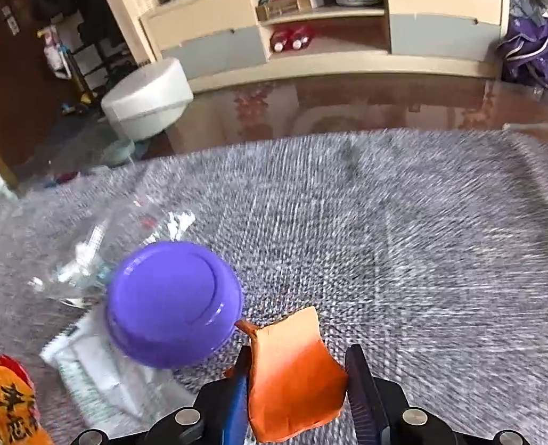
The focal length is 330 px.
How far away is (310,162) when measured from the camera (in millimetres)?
235

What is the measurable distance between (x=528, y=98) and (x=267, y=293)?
134.7 centimetres

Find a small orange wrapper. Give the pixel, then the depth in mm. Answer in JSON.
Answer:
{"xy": [293, 384], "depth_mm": 102}

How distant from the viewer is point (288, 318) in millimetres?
113

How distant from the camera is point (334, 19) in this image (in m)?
1.287

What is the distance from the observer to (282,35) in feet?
4.164

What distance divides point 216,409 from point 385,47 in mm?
1407

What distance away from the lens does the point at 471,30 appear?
36.88 inches

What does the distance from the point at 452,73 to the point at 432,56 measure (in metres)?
0.115

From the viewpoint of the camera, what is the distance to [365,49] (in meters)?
1.172

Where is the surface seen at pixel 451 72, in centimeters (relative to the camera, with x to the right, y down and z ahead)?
(69.4, -64.7, 110.0)

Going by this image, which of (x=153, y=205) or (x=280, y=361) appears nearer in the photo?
(x=280, y=361)

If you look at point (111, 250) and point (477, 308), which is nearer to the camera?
point (477, 308)

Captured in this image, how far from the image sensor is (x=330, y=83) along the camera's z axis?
121.7 cm

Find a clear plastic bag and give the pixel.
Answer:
(106, 250)

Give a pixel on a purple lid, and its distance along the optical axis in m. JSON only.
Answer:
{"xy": [172, 298], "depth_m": 0.151}

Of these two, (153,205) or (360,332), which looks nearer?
(360,332)

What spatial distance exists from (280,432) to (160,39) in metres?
1.518

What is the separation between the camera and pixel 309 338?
0.364 ft

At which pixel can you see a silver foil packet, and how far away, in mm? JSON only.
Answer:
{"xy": [106, 378], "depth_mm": 146}

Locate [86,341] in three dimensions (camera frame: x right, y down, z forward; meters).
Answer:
(-0.109, 0.063, 0.157)
